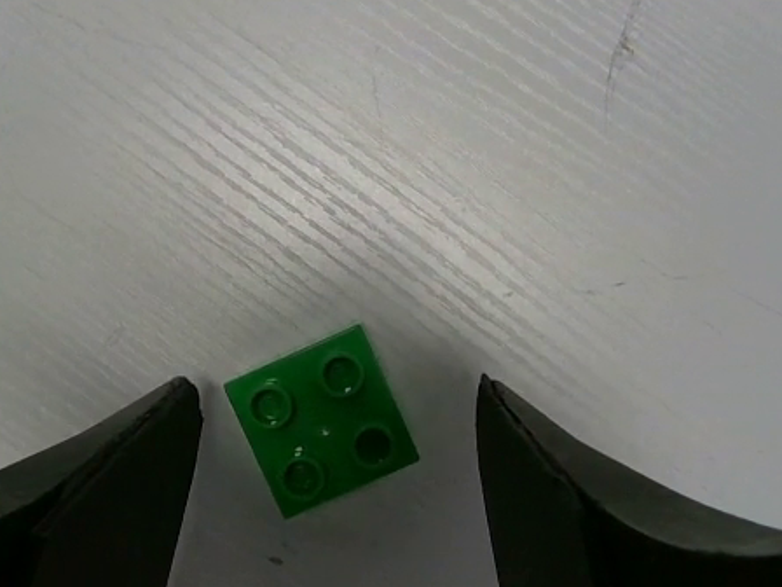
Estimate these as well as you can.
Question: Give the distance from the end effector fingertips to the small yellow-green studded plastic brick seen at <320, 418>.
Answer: 10 millimeters.

